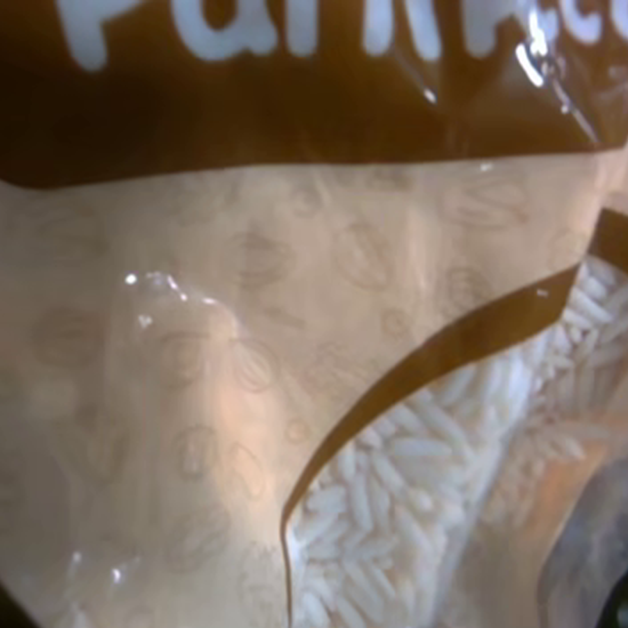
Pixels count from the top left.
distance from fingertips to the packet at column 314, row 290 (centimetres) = 6
